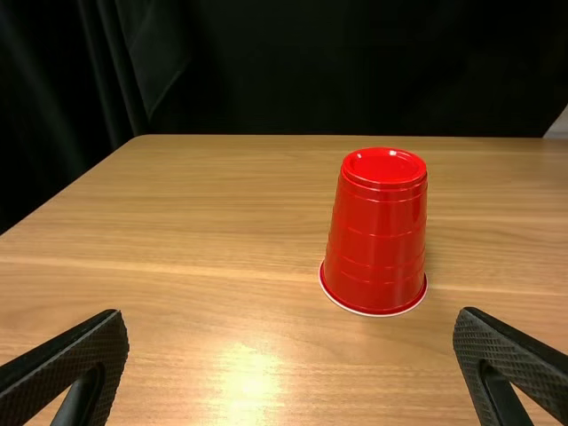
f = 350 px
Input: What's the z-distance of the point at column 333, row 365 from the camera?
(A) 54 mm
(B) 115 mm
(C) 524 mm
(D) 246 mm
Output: D
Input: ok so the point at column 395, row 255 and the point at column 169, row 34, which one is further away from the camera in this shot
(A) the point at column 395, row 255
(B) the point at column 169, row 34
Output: B
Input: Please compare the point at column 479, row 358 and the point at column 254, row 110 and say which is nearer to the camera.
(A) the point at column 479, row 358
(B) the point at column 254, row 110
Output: A
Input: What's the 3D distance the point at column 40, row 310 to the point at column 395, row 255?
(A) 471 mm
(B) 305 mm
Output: B
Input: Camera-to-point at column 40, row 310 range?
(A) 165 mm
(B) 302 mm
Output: B
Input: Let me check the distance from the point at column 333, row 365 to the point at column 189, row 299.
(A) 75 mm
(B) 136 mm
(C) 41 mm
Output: B
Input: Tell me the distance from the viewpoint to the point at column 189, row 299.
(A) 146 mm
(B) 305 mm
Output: B
